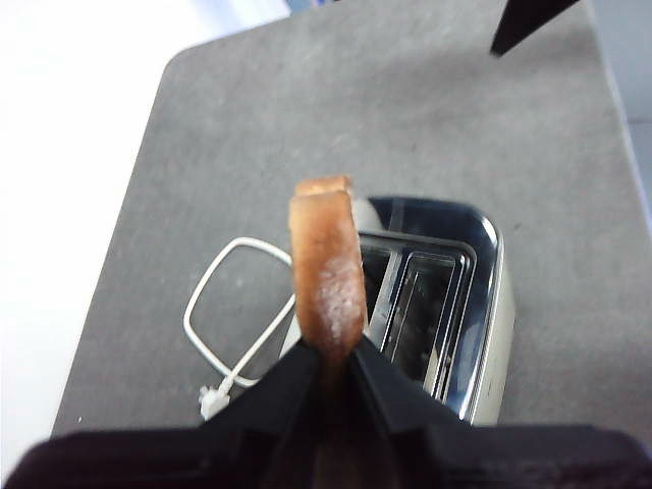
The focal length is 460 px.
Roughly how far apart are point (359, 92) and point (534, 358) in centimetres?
47.3

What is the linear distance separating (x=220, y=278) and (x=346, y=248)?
1.937 feet

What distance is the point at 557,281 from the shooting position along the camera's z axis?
1.633 ft

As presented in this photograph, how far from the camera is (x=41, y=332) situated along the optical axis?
670 mm

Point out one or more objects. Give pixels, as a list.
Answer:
- white power cord (197, 290)

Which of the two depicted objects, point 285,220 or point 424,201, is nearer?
point 424,201

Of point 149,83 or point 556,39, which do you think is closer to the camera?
point 556,39

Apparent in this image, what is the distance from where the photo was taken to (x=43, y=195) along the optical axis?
2.290 feet

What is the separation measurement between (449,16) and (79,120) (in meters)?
0.628

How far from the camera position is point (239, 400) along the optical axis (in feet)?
0.290

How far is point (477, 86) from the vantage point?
0.650 m

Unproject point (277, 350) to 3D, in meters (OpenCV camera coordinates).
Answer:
(-0.072, 0.136, 0.593)

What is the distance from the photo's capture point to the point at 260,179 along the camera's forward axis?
73.8cm

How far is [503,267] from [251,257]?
1.308 feet

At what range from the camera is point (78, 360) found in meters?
0.716

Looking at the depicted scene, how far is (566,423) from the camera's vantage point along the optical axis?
17.35 inches

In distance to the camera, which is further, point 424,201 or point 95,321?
point 95,321

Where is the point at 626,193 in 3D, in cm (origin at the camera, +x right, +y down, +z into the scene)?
(32.0, -5.7, 51.0)
